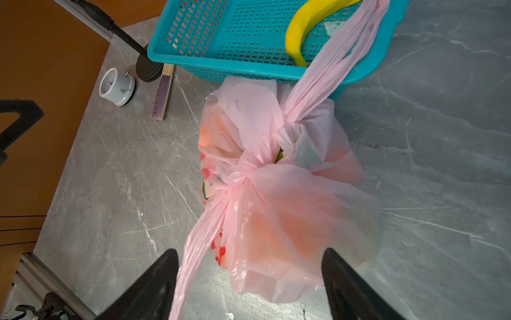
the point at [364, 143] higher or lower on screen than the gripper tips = higher
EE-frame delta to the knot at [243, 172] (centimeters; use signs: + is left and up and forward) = 0.3, 1.4, 5.6
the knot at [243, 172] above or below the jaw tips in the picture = above
